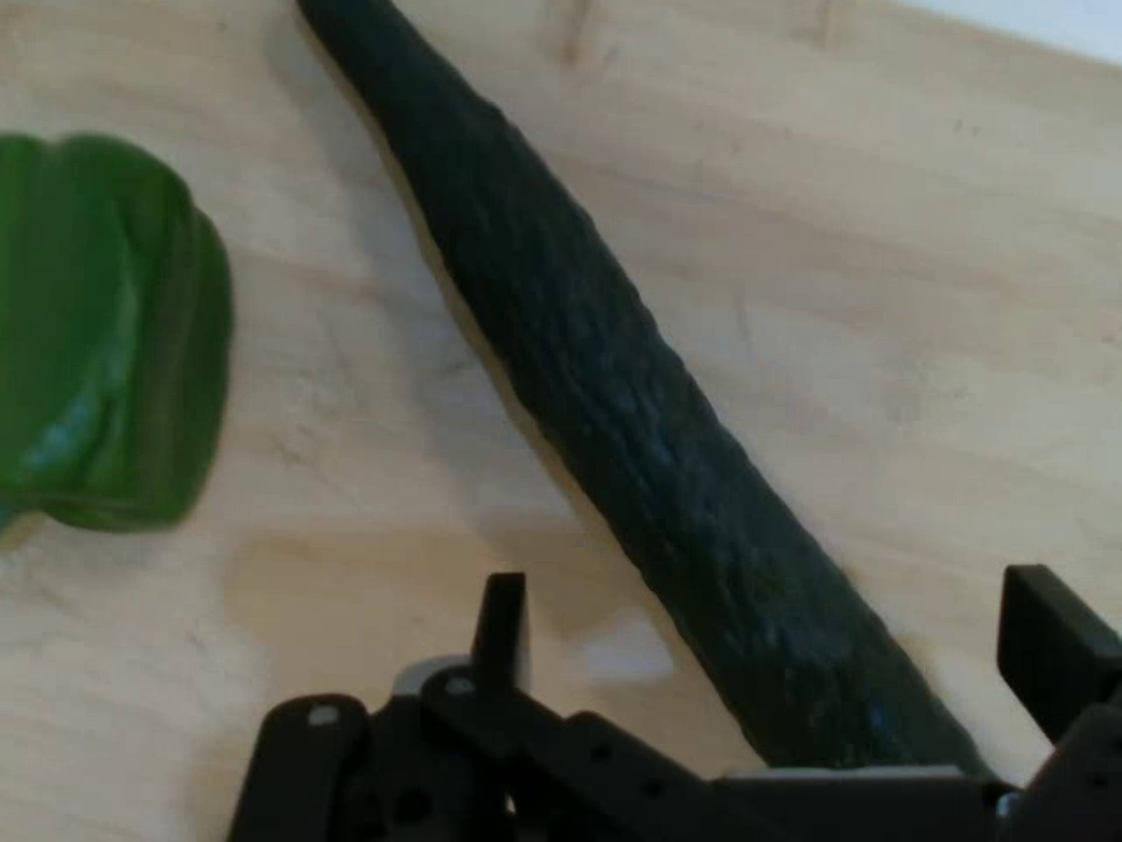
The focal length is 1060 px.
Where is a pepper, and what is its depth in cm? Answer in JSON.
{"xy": [114, 267], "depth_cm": 20.2}
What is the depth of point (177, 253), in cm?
21.5
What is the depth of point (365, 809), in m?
0.113
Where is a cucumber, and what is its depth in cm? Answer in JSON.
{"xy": [816, 683], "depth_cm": 21.0}
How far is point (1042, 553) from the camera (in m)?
0.255
